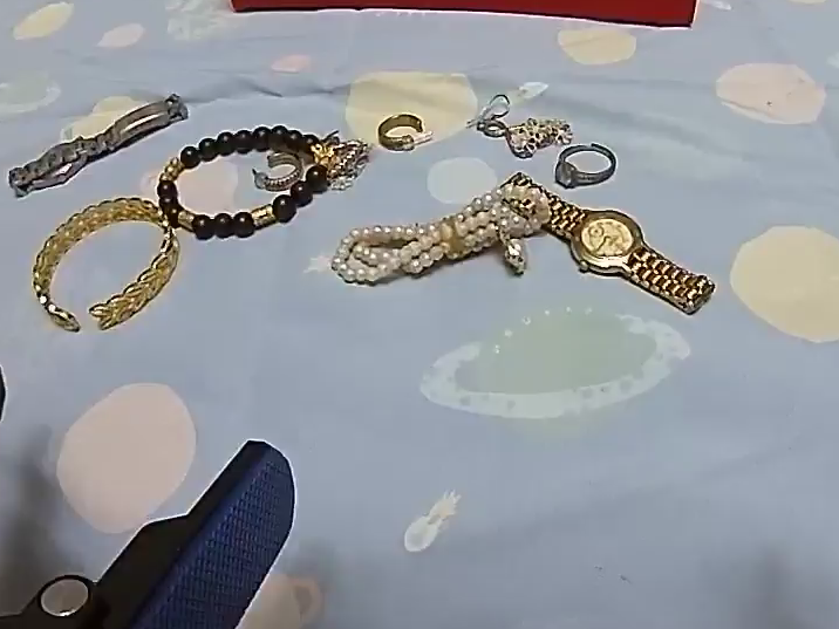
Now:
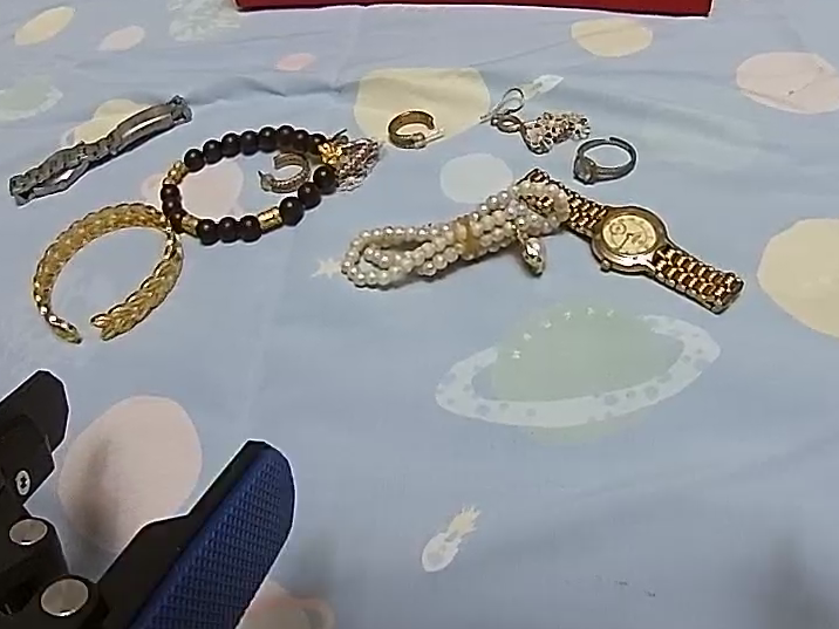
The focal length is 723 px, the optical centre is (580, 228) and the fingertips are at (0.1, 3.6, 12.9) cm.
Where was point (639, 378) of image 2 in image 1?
[614, 374]
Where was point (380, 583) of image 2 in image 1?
[366, 565]
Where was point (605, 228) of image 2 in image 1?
[584, 231]
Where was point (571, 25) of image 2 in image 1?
[557, 33]
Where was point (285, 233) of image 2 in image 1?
[278, 230]
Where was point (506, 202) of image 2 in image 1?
[490, 204]
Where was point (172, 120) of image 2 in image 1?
[169, 117]
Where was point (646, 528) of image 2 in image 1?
[621, 517]
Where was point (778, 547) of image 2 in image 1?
[751, 539]
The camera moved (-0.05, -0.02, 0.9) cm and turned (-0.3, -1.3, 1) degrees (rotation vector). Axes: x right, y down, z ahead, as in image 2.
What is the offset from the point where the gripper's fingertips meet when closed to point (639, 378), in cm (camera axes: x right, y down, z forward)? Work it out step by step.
Match in image 1: (614, 374)
Lens distortion: small
With the camera's turn undone = (614, 374) rotated by (0.3, 1.3, -1) degrees = (633, 370)
Disparity in y = 370 - 378 = -8 px, too small to triangulate
Depth by eye ≈ 18.6 cm
Right of the camera = (x - centre x) * depth / focal length = (639 - 580) * 18.6 / 723 = 1.5 cm
Down from the camera = (y - centre y) * depth / focal length = (378 - 228) * 18.6 / 723 = 3.9 cm
From the fingertips = (right, down, depth) - fingertips = (1.5, 3.9, 18.6) - (0.1, 3.6, 12.9) = (1.4, 0.3, 5.7) cm
Is that point where the fingertips would close? no
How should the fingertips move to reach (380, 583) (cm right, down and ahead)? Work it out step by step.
Match in image 1: (366, 565)
Lens distortion: too large to triangulate
Depth by eye ≈ 14.5 cm
Right of the camera ≈ -4.5 cm
Down from the camera ≈ 8.1 cm
From the fingertips = (right, down, depth) - fingertips = (-4.5, 8.1, 14.5) - (0.1, 3.6, 12.9) = (-4.6, 4.5, 1.6) cm
Is that point where the fingertips would close? no
